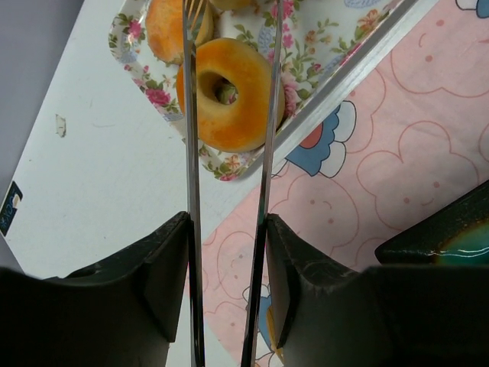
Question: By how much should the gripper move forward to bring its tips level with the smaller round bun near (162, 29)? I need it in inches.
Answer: 6.9 in.

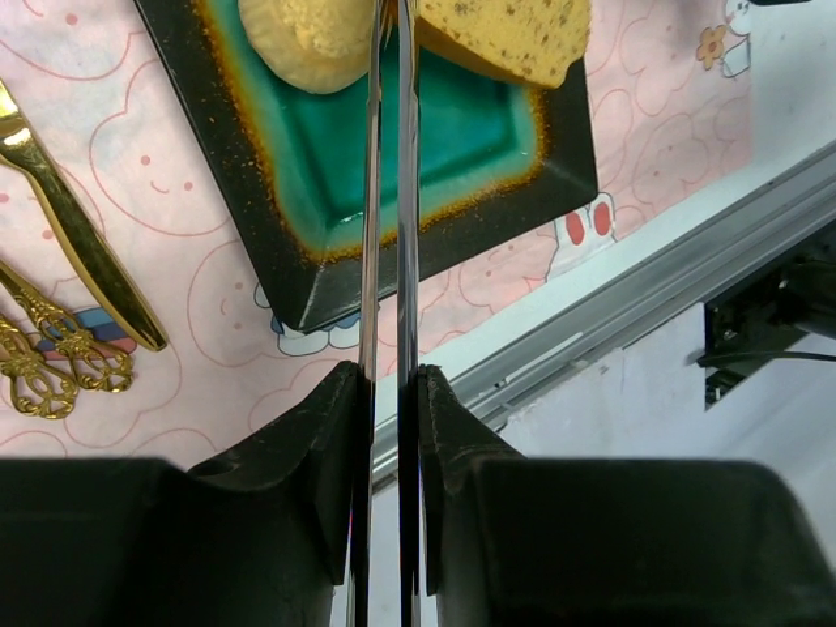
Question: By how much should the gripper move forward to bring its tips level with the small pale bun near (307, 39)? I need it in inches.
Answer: 5.0 in.

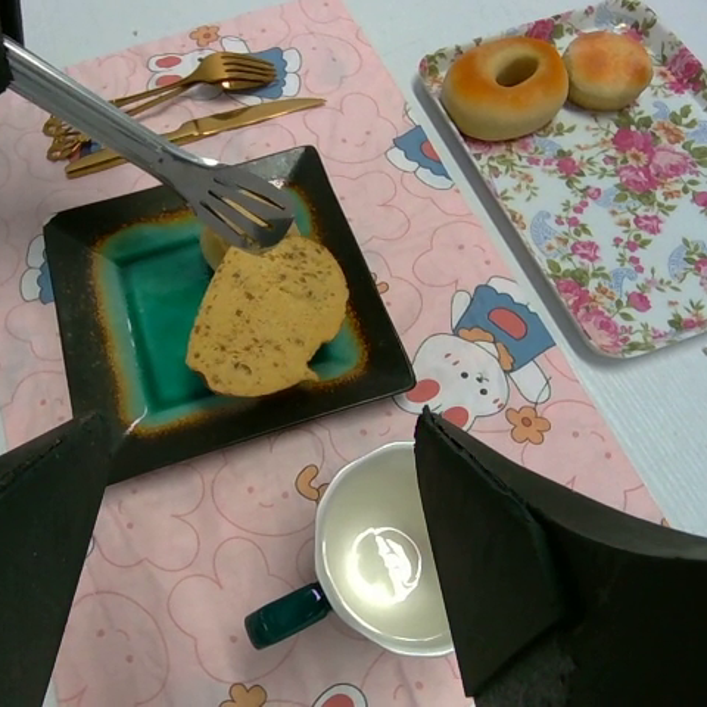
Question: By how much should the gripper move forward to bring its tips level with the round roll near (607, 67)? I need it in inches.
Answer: 14.3 in.

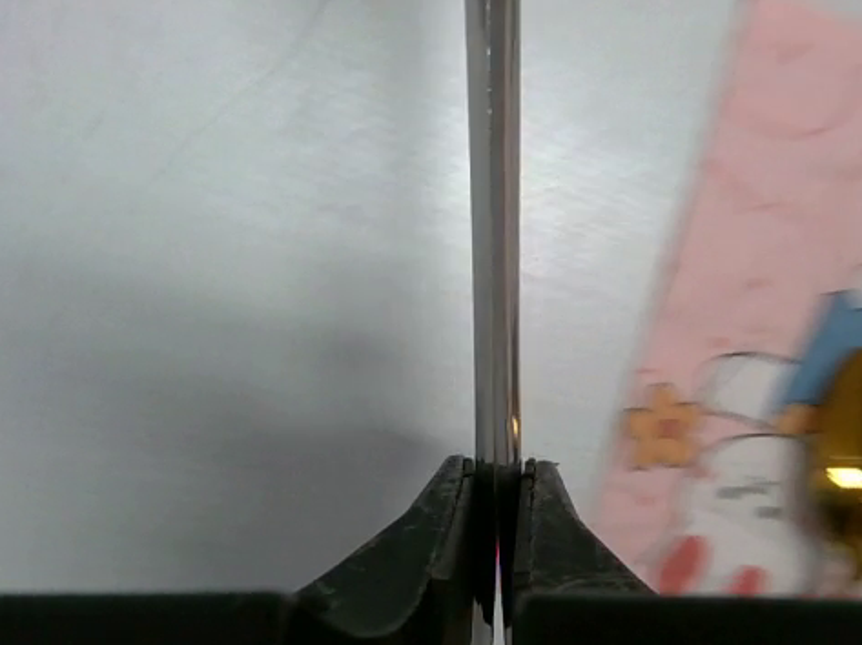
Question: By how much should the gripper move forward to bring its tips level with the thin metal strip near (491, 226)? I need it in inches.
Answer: 2.7 in.

